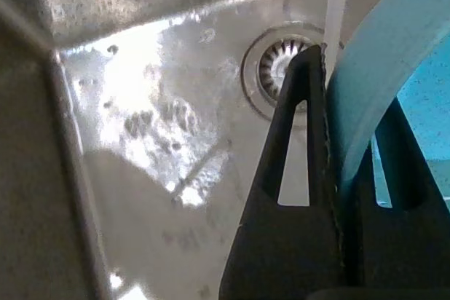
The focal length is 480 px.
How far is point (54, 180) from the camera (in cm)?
40.0
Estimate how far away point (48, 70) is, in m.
0.463
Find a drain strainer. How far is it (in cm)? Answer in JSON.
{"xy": [293, 37], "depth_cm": 50.7}
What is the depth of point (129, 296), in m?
0.408
